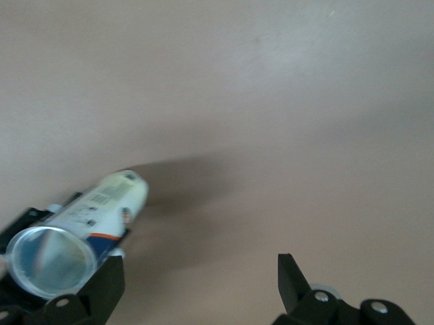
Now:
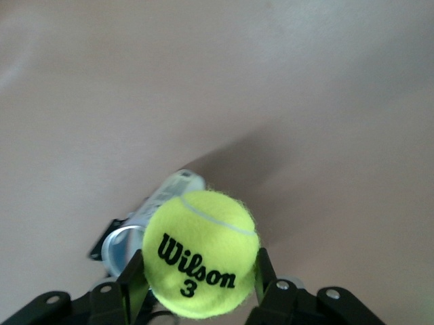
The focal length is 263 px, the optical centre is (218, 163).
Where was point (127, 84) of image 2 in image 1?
[93, 66]
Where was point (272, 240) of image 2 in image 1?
[196, 261]
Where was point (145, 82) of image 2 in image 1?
[113, 70]
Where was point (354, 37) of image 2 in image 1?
[322, 97]
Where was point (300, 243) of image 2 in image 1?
[224, 270]
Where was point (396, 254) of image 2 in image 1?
hidden
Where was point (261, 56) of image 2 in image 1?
[237, 85]
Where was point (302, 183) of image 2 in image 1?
[241, 214]
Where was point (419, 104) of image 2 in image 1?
[357, 172]
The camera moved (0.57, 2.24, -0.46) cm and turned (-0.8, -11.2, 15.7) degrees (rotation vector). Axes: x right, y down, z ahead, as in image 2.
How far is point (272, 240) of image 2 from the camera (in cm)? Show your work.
Match in image 1: (196, 261)
Lens distortion: small
Without the rotation = (196, 261) rotated by (0.8, 11.2, -15.7) degrees = (274, 253)
Disparity in y = 253 - 240 = 13 px
Pixels from centre = 253 - 163 = 90 px
Depth = (focal length * move down - pixels from centre * move ahead) / disparity = (263 * 2.24 - 90 * (-0.46)) / 13 = (589.12 - (-41.4)) / 13 = 630.52 / 13 = 48.5 cm
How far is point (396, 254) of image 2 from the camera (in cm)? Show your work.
Match in image 1: hidden, so can't triangulate
Depth ~ 45.9 cm
